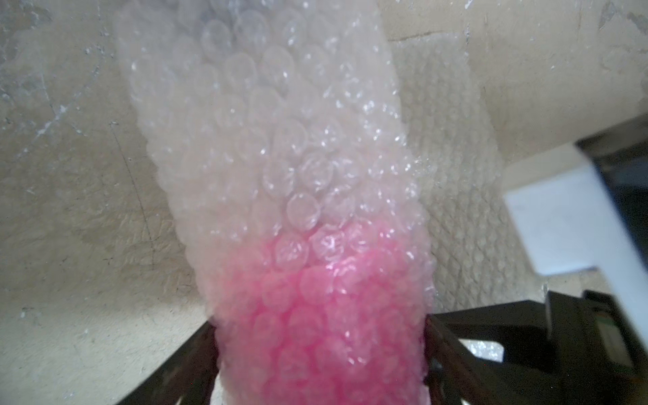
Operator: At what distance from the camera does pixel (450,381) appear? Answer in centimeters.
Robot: It's roughly 7.8 cm from the lens.
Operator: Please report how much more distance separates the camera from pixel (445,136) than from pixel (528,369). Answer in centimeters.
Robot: Estimated 7.7 cm.
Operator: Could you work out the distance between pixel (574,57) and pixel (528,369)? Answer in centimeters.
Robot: Straight line: 23.4 cm.
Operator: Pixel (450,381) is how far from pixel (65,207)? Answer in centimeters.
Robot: Best guess: 20.1 cm.
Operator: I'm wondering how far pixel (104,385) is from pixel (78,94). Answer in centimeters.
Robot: About 15.5 cm apart.
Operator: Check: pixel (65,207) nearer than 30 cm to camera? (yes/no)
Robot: Yes
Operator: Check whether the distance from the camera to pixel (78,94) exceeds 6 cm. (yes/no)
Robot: Yes
